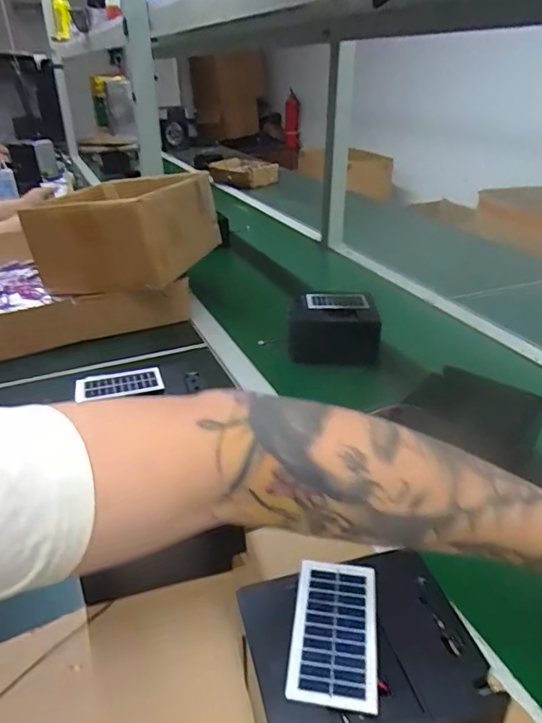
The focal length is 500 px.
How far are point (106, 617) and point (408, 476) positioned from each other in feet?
0.93

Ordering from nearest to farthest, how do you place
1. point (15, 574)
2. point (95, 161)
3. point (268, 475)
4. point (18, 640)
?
1. point (15, 574)
2. point (268, 475)
3. point (18, 640)
4. point (95, 161)

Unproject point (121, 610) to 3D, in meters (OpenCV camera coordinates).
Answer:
(-0.123, 0.204, 0.414)

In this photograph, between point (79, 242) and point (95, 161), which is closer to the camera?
point (79, 242)

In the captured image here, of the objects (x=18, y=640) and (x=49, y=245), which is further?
(x=49, y=245)

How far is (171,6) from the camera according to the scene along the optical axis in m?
0.73

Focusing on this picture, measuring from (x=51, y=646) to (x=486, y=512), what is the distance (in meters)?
0.34

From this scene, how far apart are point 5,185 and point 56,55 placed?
0.87 metres

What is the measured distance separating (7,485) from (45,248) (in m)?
0.75

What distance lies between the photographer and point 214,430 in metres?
0.27

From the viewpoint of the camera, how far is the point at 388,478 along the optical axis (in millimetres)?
274

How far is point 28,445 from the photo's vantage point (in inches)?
9.09

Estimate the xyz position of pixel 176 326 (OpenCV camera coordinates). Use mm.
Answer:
(-158, -58, 841)

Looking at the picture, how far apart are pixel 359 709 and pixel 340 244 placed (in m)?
1.11

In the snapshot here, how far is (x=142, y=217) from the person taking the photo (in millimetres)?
766

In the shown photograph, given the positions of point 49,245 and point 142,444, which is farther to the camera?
point 49,245

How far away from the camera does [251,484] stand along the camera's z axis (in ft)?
0.89

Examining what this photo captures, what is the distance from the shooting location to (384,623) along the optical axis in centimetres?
33.2

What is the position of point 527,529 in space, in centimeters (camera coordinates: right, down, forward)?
(14.4, 9.4, 28.3)

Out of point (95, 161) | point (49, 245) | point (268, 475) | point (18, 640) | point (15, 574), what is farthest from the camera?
point (95, 161)

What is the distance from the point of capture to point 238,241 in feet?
4.31

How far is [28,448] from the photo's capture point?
9.06 inches

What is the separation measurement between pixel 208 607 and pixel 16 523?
25.0 cm
